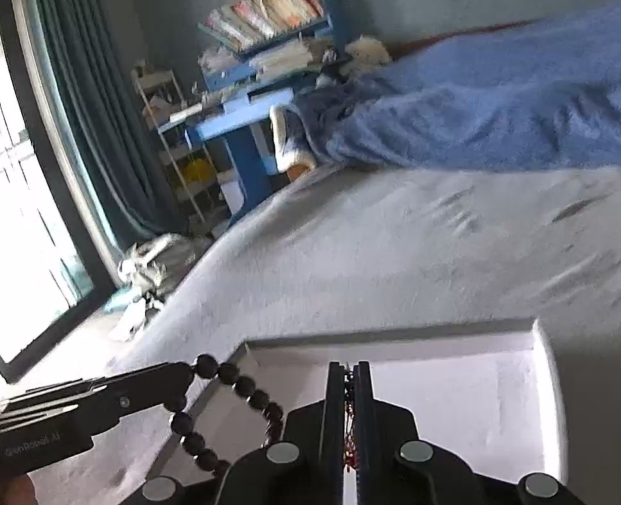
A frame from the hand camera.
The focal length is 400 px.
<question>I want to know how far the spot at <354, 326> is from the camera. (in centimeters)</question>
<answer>43.2 cm</answer>
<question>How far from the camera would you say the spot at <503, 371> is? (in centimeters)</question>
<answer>28.2 cm</answer>
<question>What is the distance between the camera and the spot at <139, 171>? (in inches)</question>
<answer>77.7 in</answer>
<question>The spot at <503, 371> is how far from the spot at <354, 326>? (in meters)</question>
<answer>0.185 m</answer>
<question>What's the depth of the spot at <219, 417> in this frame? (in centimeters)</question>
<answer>34.8 cm</answer>
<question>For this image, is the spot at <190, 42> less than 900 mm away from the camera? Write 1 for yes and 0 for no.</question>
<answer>0</answer>
